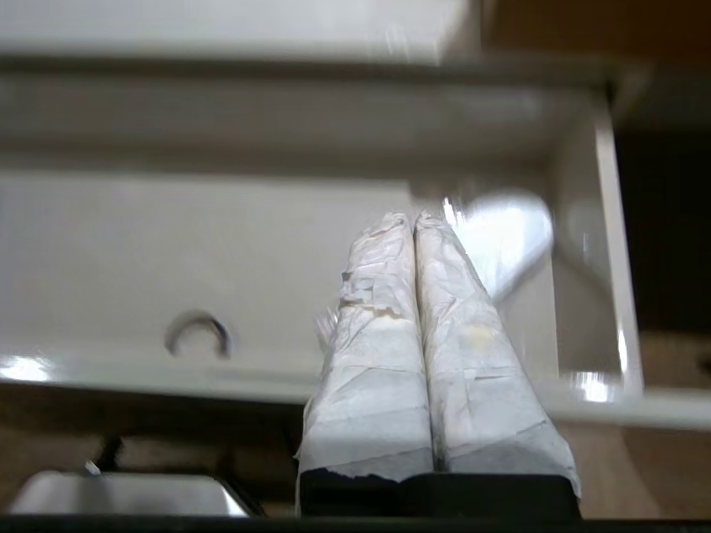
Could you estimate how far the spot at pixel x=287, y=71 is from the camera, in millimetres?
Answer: approx. 471 millimetres
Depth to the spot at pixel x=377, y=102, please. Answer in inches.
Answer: approx. 20.0 inches
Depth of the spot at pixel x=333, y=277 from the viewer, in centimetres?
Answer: approx. 58.2 centimetres
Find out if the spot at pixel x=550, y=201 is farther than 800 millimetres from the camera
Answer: nope
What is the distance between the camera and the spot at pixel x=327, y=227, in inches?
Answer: approx. 23.8 inches
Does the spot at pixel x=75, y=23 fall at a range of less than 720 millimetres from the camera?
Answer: yep
